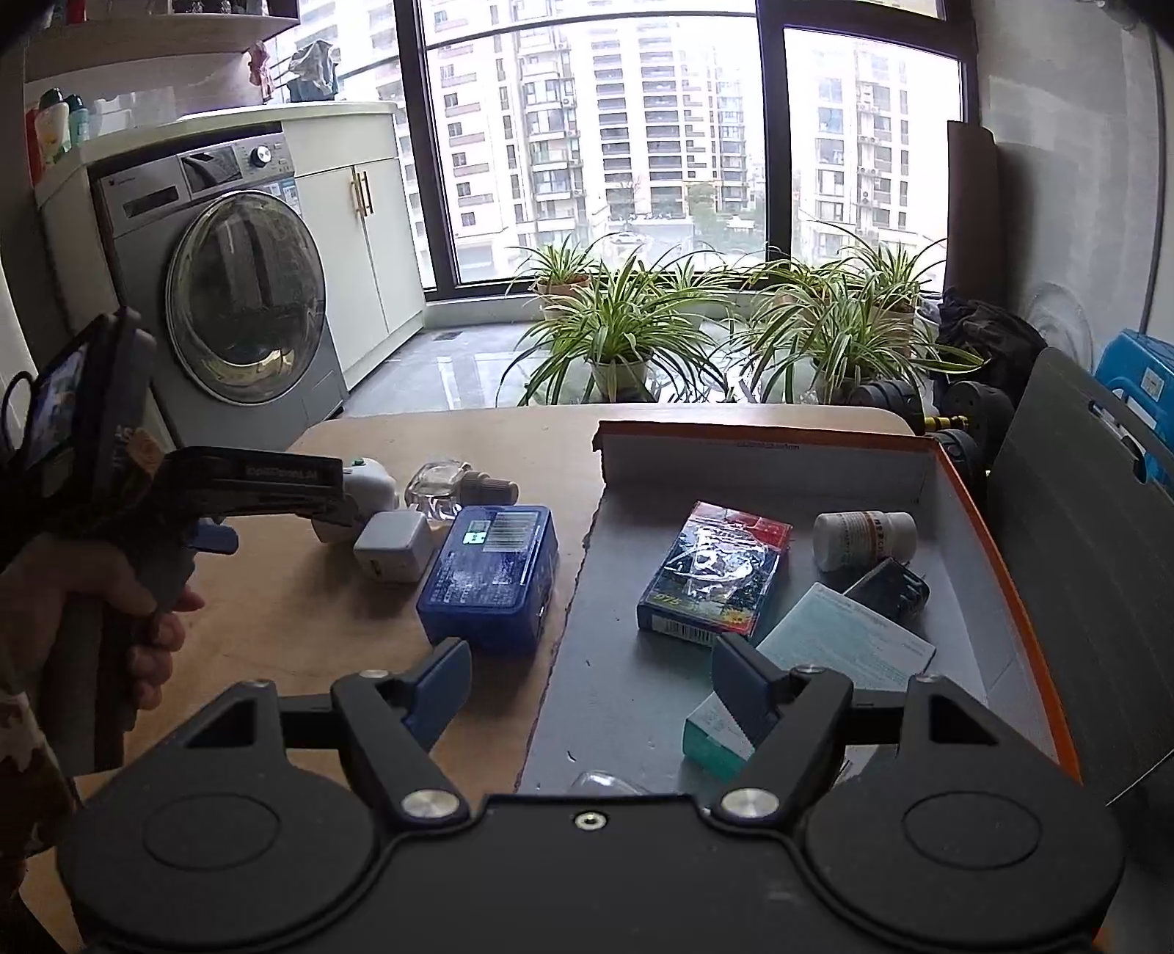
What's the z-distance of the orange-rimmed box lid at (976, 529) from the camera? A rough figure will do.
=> Roughly 10 inches
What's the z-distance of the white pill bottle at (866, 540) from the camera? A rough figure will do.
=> Roughly 11 inches
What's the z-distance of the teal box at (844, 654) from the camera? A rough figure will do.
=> Roughly 8 inches
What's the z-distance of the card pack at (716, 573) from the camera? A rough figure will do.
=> Roughly 11 inches
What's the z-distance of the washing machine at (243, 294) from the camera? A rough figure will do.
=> Roughly 38 inches
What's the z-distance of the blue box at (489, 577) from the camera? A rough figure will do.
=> Roughly 11 inches
